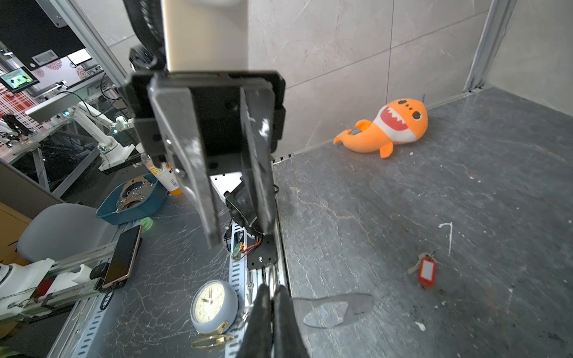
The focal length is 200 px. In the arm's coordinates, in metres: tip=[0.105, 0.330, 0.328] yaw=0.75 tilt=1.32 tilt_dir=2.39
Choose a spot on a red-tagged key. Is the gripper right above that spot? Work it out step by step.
Red-tagged key: at (427, 270)
Where the gripper would land: below the image
Gap right in the image ≈ 0.193 m
Gap up in the image ≈ 0.121 m
Image right, in the arm's axes = (cos(yaw), sin(yaw)) = (cos(0.75), sin(0.75)) = (0.732, 0.682)
Image up, in the arm's axes = (-sin(yaw), cos(yaw)) = (-0.682, 0.732)
Move = gap right × image right + gap up × image up = 0.193 × (0.732, 0.682) + 0.121 × (-0.682, 0.732) = (0.059, 0.220) m
Target = tip + move = (0.105, 0.330) + (0.059, 0.220) = (0.164, 0.550) m
Distance to move = √(0.059² + 0.220²) = 0.228 m
Lined up (within 0.02 m)? 0.228 ≥ 0.02, so no
